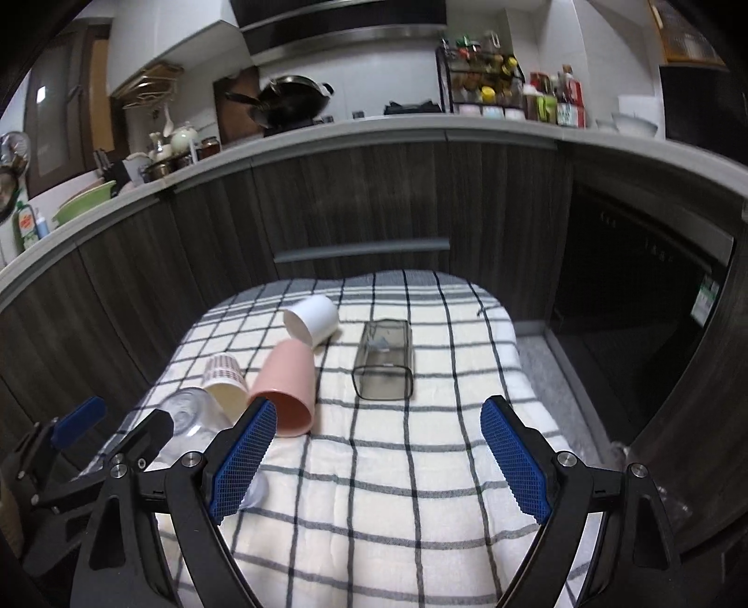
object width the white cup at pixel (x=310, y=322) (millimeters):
81
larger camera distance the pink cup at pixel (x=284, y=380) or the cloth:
pink cup
